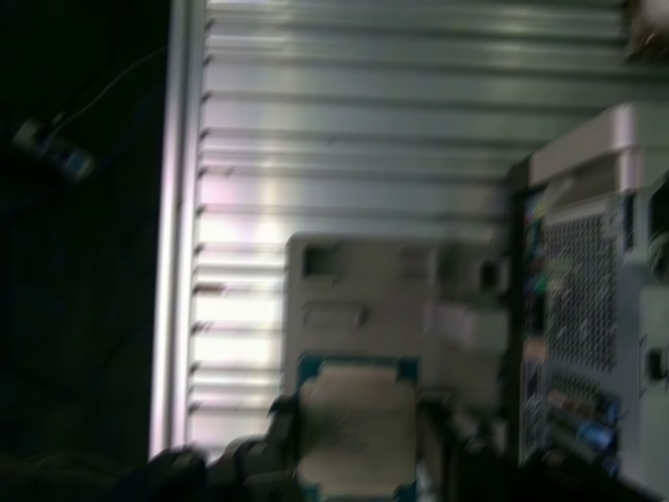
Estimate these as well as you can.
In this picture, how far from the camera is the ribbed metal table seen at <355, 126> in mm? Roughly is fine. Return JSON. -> {"estimate_mm": 432}
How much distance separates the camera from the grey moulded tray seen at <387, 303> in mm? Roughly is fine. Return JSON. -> {"estimate_mm": 416}
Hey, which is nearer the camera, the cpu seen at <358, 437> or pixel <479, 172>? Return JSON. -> {"estimate": "cpu seen at <358, 437>"}
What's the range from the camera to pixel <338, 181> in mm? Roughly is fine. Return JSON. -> {"estimate_mm": 428}
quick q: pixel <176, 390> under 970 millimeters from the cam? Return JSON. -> {"estimate": true}
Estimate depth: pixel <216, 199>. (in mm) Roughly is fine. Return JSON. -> {"estimate_mm": 423}
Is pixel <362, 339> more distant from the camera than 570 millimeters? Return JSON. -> {"estimate": false}
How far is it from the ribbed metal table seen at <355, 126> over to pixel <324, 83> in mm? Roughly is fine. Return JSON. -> {"estimate_mm": 56}
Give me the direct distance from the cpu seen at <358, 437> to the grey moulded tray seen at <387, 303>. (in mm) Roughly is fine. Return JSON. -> {"estimate_mm": 277}
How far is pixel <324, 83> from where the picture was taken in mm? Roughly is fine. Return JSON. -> {"estimate_mm": 433}
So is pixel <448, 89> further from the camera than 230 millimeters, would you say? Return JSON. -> {"estimate": true}
